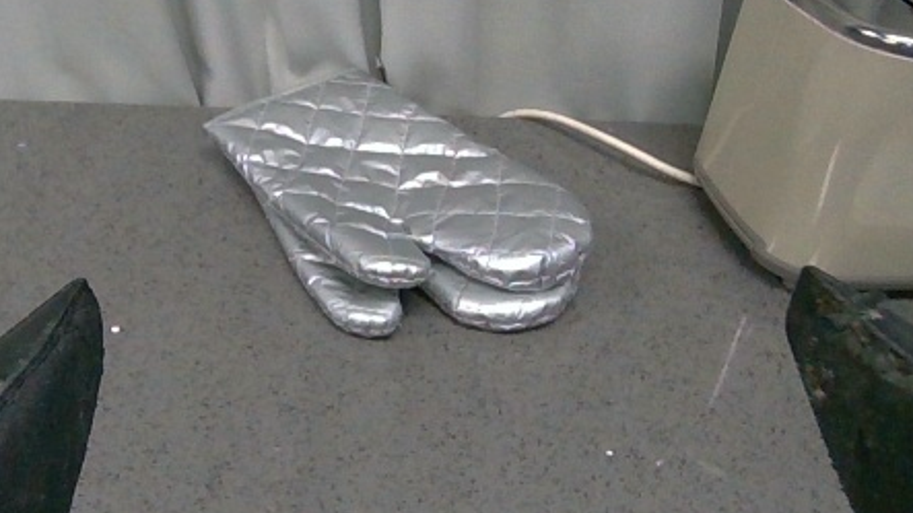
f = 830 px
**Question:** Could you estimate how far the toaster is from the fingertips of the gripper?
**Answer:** 44.3 cm

